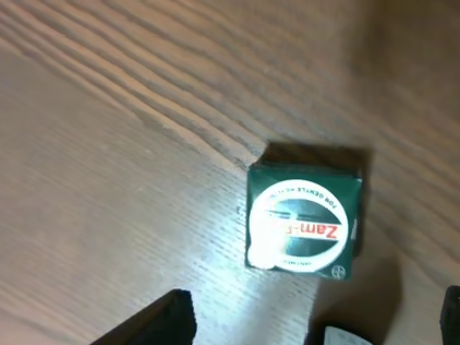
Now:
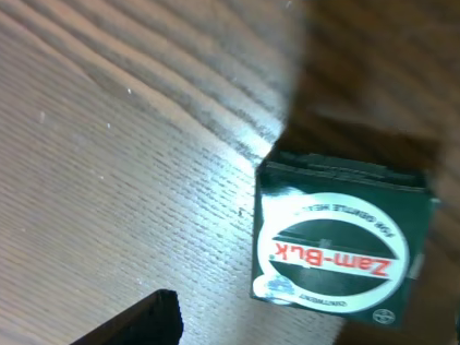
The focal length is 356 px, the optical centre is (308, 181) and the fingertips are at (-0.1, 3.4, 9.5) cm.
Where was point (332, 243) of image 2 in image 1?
[298, 215]
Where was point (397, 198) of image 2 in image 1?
[336, 180]
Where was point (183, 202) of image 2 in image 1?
[198, 205]
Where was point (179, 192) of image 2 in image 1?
[195, 197]
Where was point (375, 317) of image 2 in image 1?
[333, 273]
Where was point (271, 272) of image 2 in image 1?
[259, 242]
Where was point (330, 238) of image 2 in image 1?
[297, 212]
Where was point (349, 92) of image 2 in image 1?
[305, 121]
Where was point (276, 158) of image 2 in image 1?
[260, 163]
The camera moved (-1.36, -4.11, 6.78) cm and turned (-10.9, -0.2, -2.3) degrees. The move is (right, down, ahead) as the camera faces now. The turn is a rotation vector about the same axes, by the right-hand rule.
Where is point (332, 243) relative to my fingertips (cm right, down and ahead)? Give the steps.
In image 1: (298, 215)
Lens distortion: small
Corrected for the turn = (298, 215) rotated by (10.9, 0.2, 2.3) degrees = (299, 147)
Parallax in y = 147 - 243 = -96 px
Pixels from centre = 147 - 181 = -34 px
Depth = (focal length * move down - pixels from centre * move ahead) / parallax = (356 * (-4.11) - (-34) * 6.78) / (-96) = (-1463.16 - (-230.52)) / (-96) = -1232.64 / (-96) = 12.8 cm
Right of the camera = (x - centre x) * depth / focal length = (332 - 308) * 12.8 / 356 = 0.9 cm
Down from the camera = (y - centre y) * depth / focal length = (243 - 181) * 12.8 / 356 = 2.2 cm
From the fingertips = (right, down, depth) - fingertips = (0.9, 2.2, 12.8) - (-0.1, 3.4, 9.5) = (1.0, -1.2, 3.3) cm
Between the fingers? no
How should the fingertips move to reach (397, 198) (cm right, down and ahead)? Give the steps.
In image 1: (336, 180)
Lens distortion: small
Corrected for the turn = (336, 180) rotated by (10.9, 0.2, 2.3) degrees = (339, 113)
Parallax in y = 113 - 198 = -85 px
Pixels from centre = 113 - 181 = -68 px
Depth = (focal length * move down - pixels from centre * move ahead) / parallax = (356 * (-4.11) - (-68) * 6.78) / (-85) = (-1463.16 - (-461.04)) / (-85) = -1002.12 / (-85) = 11.8 cm
Right of the camera = (x - centre x) * depth / focal length = (397 - 308) * 11.8 / 356 = 3.0 cm
Down from the camera = (y - centre y) * depth / focal length = (198 - 181) * 11.8 / 356 = 0.6 cm
From the fingertips = (right, down, depth) - fingertips = (3.0, 0.6, 11.8) - (-0.1, 3.4, 9.5) = (3.1, -2.8, 2.3) cm
Between the fingers? no
